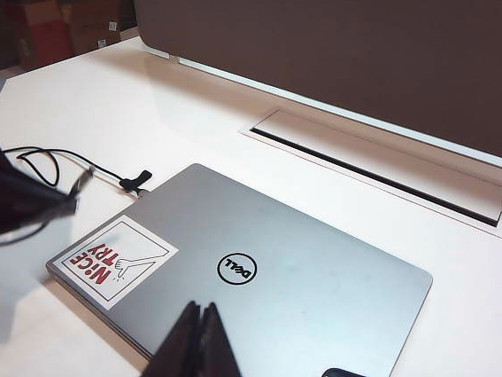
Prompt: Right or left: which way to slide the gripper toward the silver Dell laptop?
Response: From the hand's current position, the silver Dell laptop is to the right.

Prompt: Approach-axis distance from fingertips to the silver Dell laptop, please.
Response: Depth-wise, along the approach, the silver Dell laptop lies in front of the fingers by 194 millimeters.

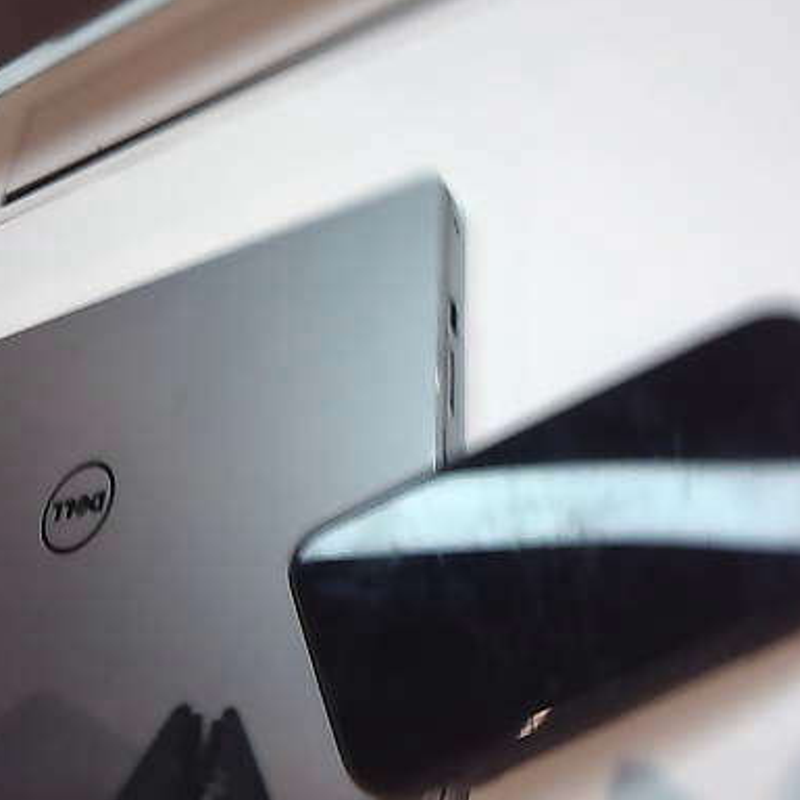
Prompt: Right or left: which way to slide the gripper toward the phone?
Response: From the hand's current position, the phone is to the right.

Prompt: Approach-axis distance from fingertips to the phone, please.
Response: Depth-wise, along the approach, the phone lies in front of the fingers by 128 millimeters.

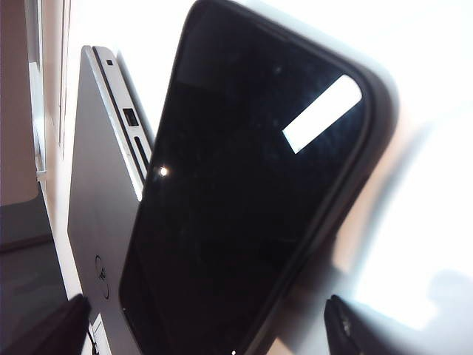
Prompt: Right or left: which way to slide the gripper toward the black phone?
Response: From the hand's current position, the black phone is to the right.

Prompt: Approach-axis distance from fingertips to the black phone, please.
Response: Depth-wise, along the approach, the black phone lies in front of the fingers by 21 millimeters.

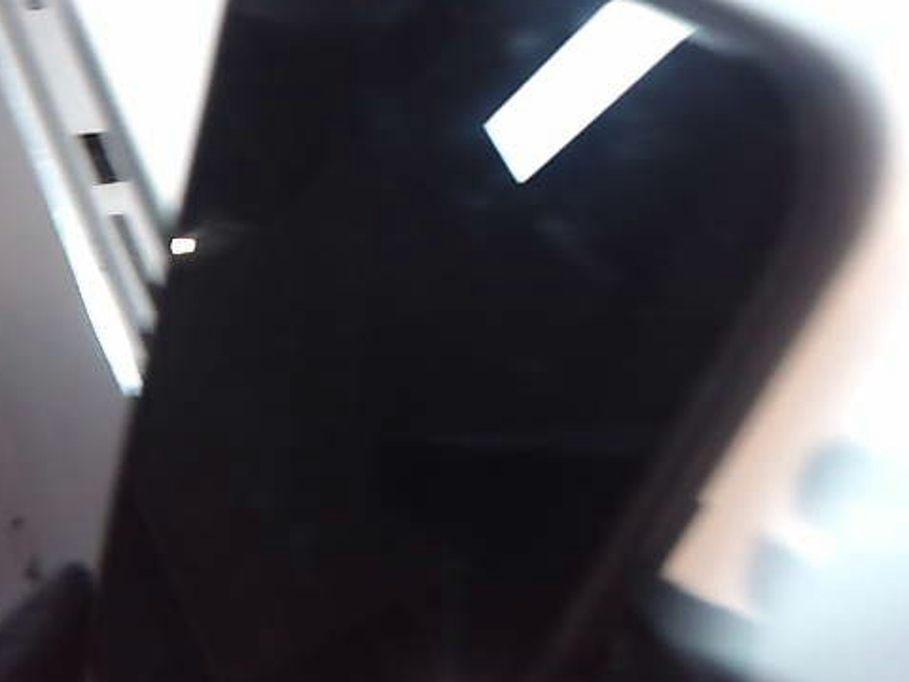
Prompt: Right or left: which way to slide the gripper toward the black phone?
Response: From the hand's current position, the black phone is to the right.

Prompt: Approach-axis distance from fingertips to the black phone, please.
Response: Depth-wise, along the approach, the black phone lies in front of the fingers by 12 millimeters.

